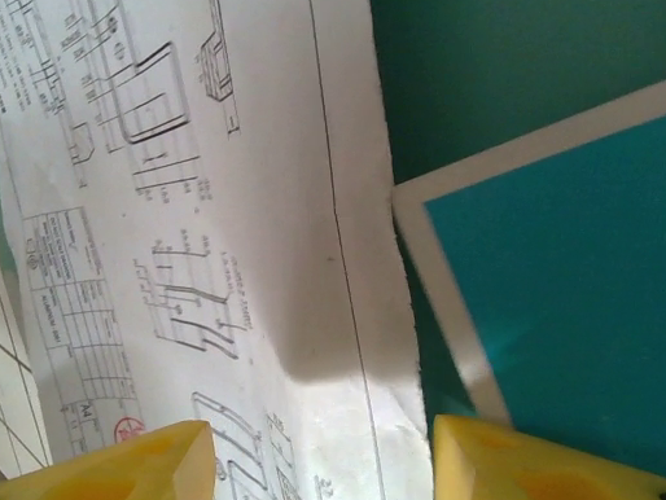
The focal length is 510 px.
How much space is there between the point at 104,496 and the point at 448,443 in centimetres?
5.2

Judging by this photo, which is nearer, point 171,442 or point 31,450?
point 171,442

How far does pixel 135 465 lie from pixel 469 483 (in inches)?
1.87

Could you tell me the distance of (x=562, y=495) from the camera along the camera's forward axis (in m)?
0.07

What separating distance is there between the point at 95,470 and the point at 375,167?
2.44 inches

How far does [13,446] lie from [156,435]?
47.5 cm

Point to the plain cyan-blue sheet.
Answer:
(569, 276)

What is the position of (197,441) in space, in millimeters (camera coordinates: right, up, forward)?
(-22, -31, 82)

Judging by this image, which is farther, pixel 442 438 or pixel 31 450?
pixel 31 450

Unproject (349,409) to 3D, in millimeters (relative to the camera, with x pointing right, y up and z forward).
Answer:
(3, -32, 103)

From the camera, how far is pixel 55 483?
0.217 ft

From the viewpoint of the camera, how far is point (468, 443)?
7.7 cm

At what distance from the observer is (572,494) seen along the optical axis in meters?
0.07

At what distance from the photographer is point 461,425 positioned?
0.08 m

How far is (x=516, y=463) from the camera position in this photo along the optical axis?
0.07 m

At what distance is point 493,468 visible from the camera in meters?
0.07

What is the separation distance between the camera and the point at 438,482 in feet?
0.29
